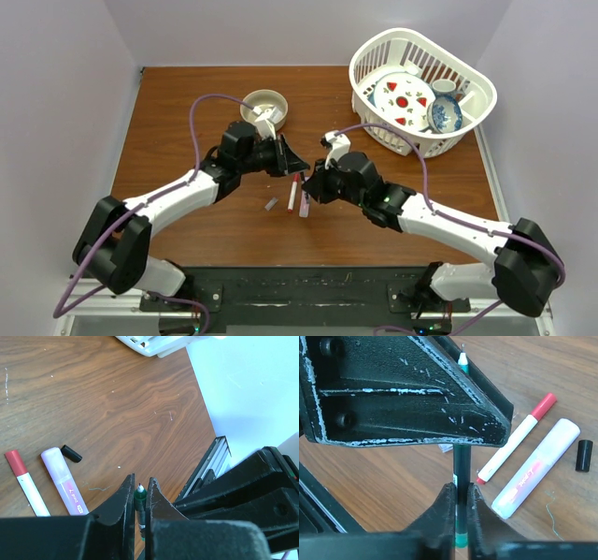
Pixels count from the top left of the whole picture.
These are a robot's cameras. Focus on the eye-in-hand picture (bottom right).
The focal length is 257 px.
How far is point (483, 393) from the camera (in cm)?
10.8
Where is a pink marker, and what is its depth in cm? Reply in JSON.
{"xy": [537, 468], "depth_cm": 25.3}
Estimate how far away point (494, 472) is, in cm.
28.7
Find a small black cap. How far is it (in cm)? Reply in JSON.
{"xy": [583, 455], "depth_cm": 24.4}
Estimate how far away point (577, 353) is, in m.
0.268
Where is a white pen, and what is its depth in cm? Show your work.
Position in the image: (516, 439)
Endpoints: (478, 482), (553, 395)
Apparent size = √((553 - 478)² + (482 - 395)²) = 115 px
Physical size ≈ 12.2 cm
Distance = focal length · physical size / apparent size = 257 · 12.2 / 115 = 27.3 cm
